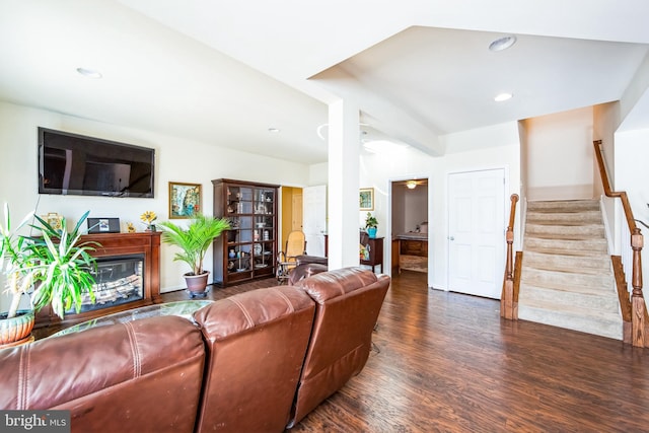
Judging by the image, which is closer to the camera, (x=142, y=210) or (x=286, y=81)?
(x=286, y=81)

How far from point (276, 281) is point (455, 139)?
3.98m

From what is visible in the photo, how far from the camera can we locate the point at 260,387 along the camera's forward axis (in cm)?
117

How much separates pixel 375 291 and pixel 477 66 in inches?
84.2

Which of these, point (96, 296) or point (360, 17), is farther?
point (96, 296)

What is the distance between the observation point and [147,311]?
225cm

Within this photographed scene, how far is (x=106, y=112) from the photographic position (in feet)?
11.0

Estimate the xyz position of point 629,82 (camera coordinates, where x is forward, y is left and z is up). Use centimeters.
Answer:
(259, -290, 127)

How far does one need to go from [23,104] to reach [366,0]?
13.4 ft

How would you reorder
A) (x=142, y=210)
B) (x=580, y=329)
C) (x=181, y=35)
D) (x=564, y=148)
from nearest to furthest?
1. (x=181, y=35)
2. (x=580, y=329)
3. (x=142, y=210)
4. (x=564, y=148)

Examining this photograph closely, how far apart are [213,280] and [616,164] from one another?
5.97 m

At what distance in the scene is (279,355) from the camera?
46.5 inches

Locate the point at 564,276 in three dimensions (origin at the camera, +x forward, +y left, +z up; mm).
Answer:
(3391, -2992, -746)

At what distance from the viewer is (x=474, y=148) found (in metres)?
4.22

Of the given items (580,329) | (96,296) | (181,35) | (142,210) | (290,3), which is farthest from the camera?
(142,210)

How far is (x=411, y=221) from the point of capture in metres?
7.66

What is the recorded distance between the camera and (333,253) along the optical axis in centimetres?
231

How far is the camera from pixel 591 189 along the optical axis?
468cm

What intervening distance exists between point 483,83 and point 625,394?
2691 millimetres

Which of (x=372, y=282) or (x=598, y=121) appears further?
(x=598, y=121)

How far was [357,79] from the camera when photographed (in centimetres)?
251

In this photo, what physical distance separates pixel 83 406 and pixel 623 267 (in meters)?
4.70

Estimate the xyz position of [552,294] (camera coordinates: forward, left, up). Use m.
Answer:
(3.27, -2.74, -0.94)
